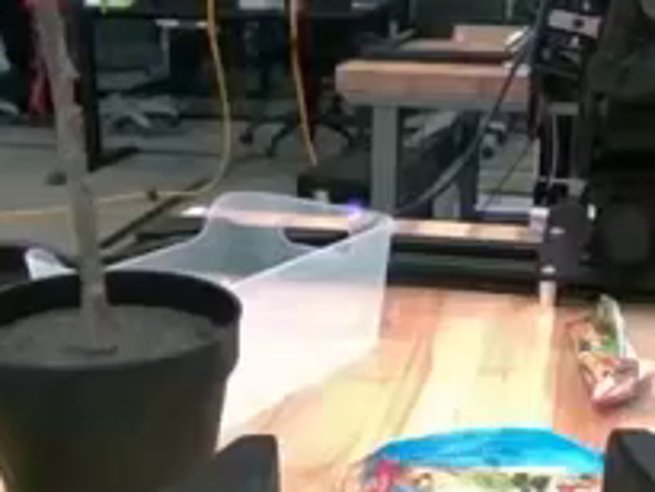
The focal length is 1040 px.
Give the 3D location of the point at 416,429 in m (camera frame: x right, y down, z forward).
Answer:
(0.048, 0.099, 0.548)

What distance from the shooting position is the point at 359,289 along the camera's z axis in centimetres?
63.0

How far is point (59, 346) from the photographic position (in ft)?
1.457

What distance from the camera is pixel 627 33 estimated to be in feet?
1.830

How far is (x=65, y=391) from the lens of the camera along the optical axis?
15.04 inches

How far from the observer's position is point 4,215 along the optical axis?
419.6 centimetres

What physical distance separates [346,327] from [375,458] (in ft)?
0.528

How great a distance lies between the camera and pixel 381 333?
679mm

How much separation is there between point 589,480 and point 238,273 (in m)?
0.356

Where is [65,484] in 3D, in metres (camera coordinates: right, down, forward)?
(-0.103, 0.094, 0.405)

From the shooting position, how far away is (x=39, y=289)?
0.482m

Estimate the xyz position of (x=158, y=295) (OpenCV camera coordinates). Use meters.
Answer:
(-0.080, 0.024, 0.492)

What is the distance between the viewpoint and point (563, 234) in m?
0.769

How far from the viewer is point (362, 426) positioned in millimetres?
550
